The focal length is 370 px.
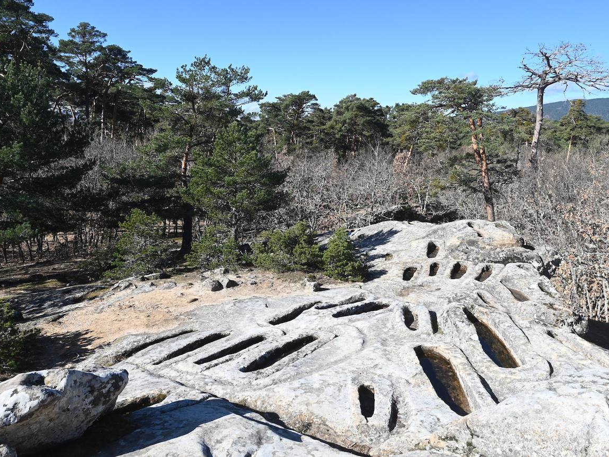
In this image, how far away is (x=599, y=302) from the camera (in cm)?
1286

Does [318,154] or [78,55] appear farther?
[318,154]

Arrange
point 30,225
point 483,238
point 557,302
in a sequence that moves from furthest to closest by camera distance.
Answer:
point 483,238, point 30,225, point 557,302

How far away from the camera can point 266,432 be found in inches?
219

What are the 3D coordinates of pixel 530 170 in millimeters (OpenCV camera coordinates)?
(14717, -3764, 24847)

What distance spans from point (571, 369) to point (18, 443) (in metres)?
9.93

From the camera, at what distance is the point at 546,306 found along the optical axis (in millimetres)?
12326

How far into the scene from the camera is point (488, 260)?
17.3 meters

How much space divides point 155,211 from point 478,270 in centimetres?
1737

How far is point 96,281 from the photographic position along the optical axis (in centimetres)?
1930

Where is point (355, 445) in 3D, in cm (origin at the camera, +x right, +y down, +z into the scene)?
(88, 380, 652)

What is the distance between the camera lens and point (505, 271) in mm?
15825

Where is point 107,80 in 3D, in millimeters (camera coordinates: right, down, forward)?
(-18585, -13883, 33957)

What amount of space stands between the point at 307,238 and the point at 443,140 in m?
10.7

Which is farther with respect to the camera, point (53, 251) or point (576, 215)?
point (53, 251)

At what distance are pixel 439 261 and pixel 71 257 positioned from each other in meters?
25.4

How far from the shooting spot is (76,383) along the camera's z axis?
4.92 m

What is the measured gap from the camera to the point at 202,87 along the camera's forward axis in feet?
66.6

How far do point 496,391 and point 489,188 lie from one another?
1580 centimetres

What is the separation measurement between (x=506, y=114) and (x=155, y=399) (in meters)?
22.9

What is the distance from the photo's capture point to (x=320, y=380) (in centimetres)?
830

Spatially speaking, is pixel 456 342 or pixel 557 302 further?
pixel 557 302

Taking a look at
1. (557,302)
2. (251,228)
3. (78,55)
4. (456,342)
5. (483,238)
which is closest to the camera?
(456,342)
